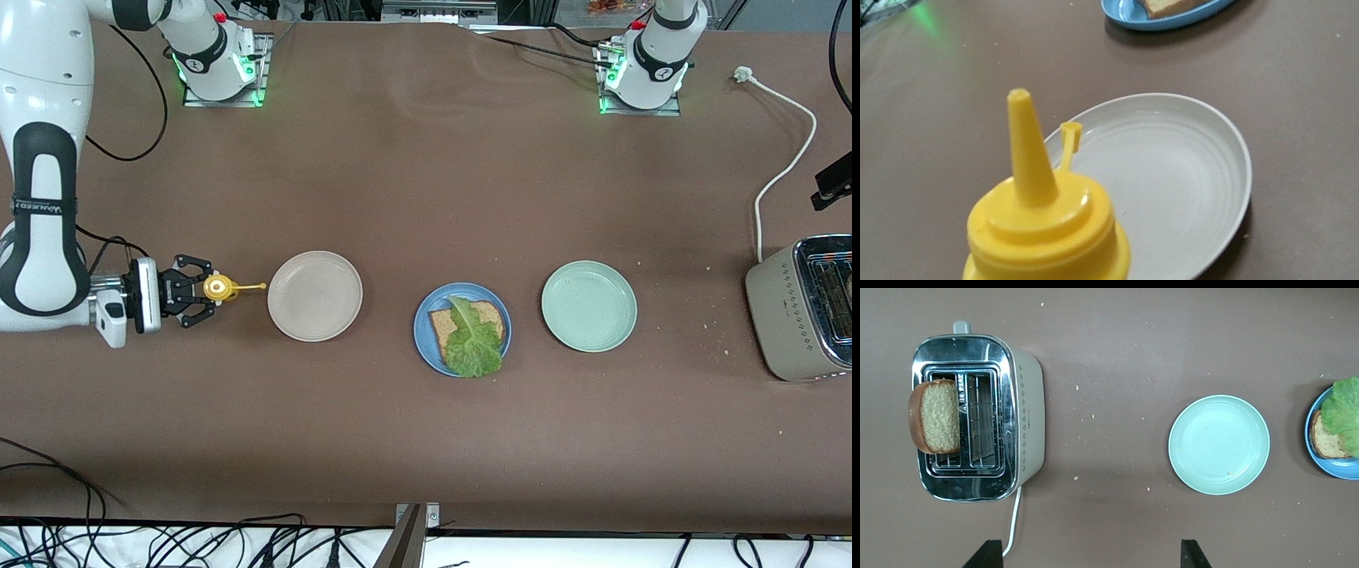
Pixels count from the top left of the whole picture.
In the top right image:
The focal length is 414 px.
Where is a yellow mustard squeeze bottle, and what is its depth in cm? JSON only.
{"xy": [1043, 270], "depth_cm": 9.5}
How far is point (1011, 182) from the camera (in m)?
0.111
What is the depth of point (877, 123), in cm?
60.7
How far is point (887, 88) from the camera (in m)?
0.679
